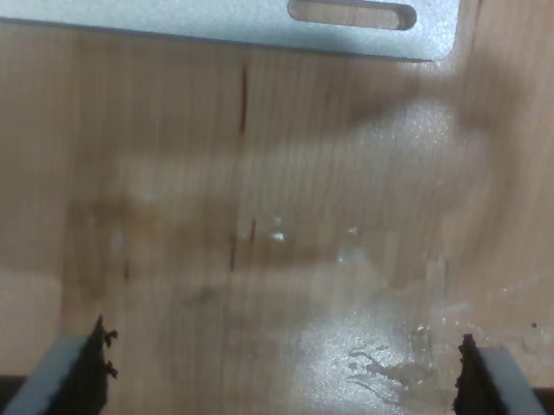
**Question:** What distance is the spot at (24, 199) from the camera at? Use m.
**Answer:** approx. 0.162 m

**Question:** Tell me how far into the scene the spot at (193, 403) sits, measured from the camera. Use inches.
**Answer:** approx. 6.9 in

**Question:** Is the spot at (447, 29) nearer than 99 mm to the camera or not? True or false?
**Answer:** false

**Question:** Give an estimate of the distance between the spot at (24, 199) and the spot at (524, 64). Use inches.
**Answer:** approx. 5.2 in

